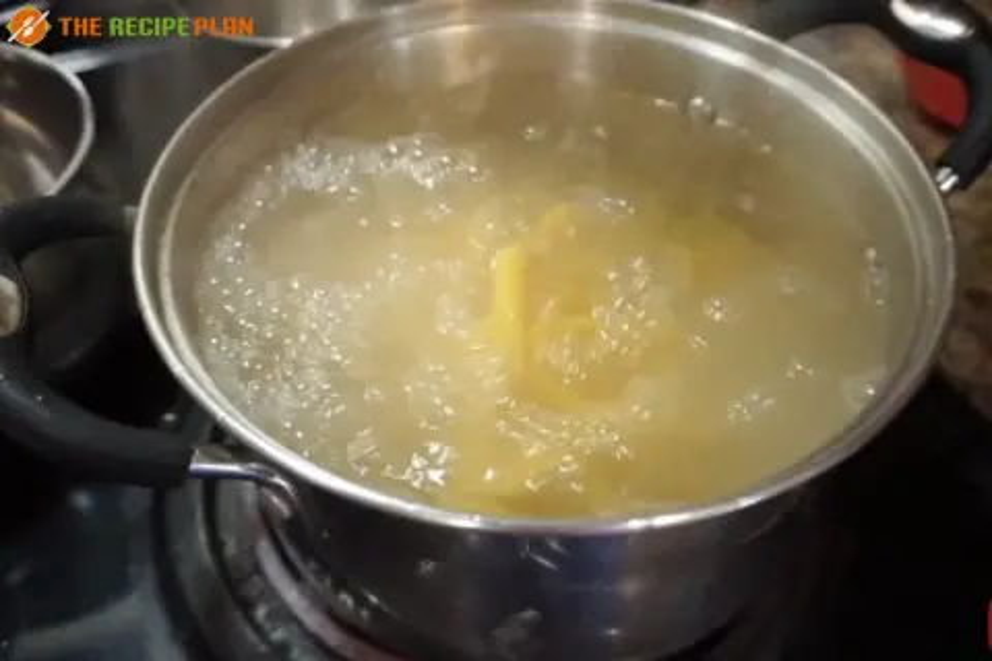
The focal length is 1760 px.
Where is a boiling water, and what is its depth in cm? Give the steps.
Position in the image: (538, 323)
Endpoints: (197, 298), (885, 348)
Apparent size = √((885 - 197)² + (348 - 298)²) = 690 px
Actual size ≈ 20.5 cm
Depth = focal length × actual size / apparent size = 1760 × 20.5 / 690 = 52.3 cm
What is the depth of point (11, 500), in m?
0.539
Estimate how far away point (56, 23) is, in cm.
62.5
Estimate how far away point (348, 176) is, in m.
0.565
